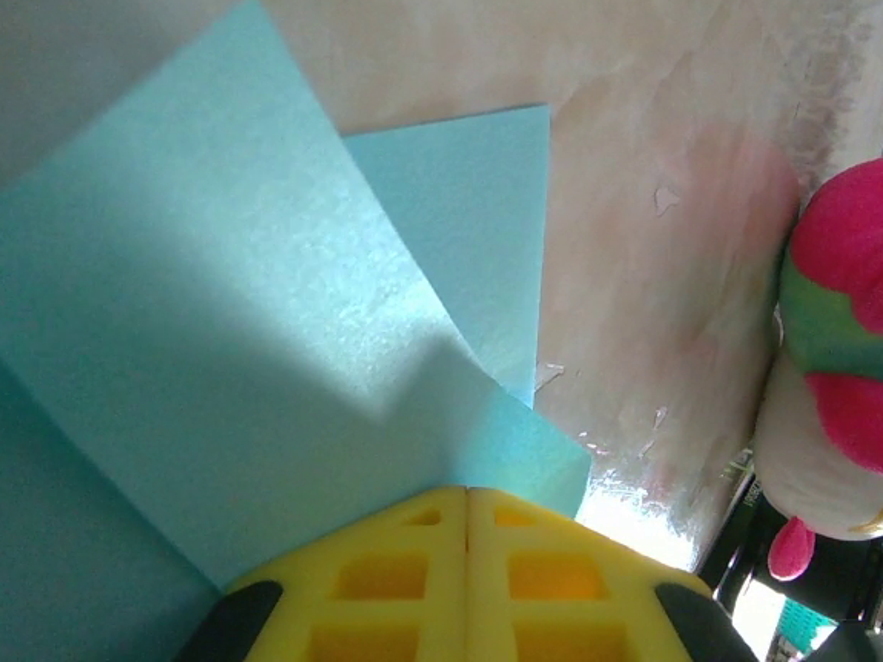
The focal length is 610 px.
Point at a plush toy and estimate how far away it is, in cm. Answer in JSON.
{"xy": [862, 407], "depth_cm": 24.5}
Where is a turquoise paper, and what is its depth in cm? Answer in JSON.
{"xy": [203, 292], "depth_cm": 5.4}
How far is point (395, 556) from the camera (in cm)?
7.2
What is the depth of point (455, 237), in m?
0.079
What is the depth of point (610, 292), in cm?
12.5
